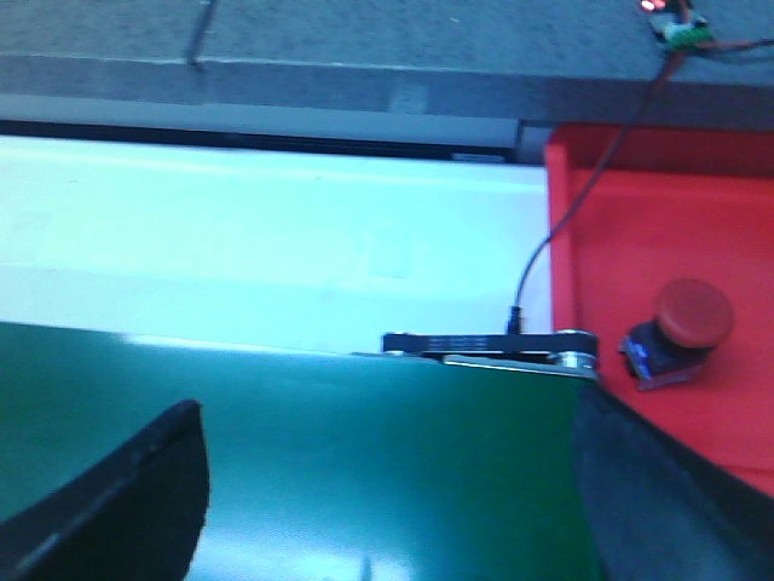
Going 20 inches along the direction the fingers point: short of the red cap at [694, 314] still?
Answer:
no
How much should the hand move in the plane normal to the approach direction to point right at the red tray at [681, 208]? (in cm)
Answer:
right 20.8 centimetres, then down 3.4 centimetres
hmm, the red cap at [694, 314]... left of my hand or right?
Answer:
right
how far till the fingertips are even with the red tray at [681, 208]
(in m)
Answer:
0.322 metres
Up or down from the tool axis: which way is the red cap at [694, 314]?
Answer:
down
